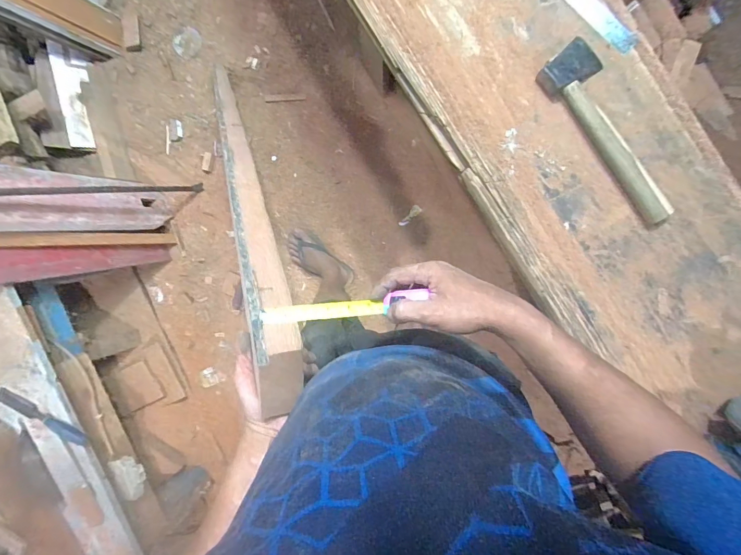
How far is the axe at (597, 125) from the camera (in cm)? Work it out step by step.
Edges: (555, 56), (673, 211)
Physical size ≈ 34.9 cm
Size in the image = √((673 − 555)² + (211 − 56)²) = 195 px
Focal length ≈ 390 px
Depth = focal length × physical size / size in the image = 390 × 34.9 / 195 = 69.8 cm
